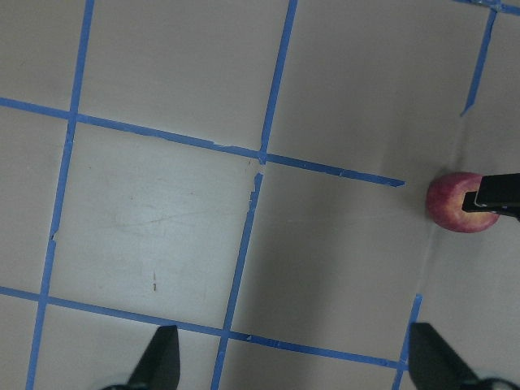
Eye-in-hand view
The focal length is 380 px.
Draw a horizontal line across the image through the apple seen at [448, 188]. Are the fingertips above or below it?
Below.
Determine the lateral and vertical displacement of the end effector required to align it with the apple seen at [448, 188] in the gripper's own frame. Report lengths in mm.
202mm to the right; 37mm up.
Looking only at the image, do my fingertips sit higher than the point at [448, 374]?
Yes.
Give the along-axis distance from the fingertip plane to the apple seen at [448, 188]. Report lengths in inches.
10.9in.
